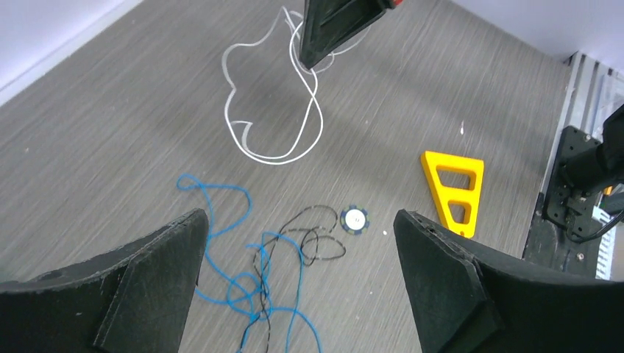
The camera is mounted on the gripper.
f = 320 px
Operator: Is the poker chip less than 8 inches away from the gripper tips or not? Answer yes or no.
Robot: No
Operator: Which direction and how far sideways to align the fingertips with the yellow triangle at (438, 162)? Tell me briefly.
Robot: Just about 7.6 inches right.
Operator: How far is it, along the gripper's heading, from the fingertips to the yellow triangle at (438, 162)? Tell me briefly.
Robot: Still 9.4 inches.
